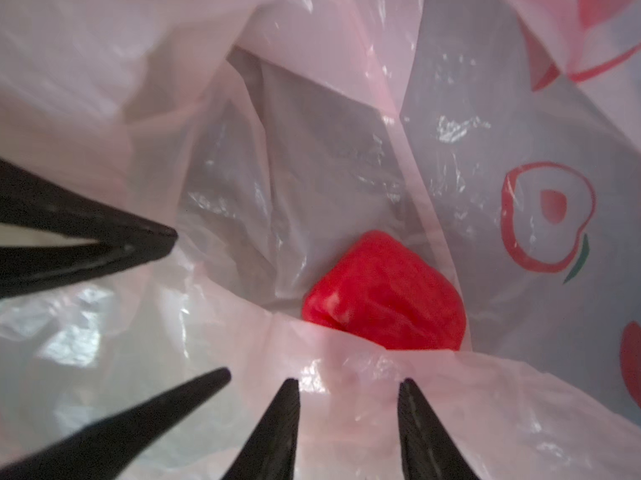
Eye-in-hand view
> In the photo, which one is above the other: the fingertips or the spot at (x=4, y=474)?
The fingertips.
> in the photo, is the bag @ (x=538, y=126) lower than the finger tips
No.
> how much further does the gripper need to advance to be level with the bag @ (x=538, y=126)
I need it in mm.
114 millimetres.
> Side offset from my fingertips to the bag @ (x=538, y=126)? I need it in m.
Right by 0.105 metres.
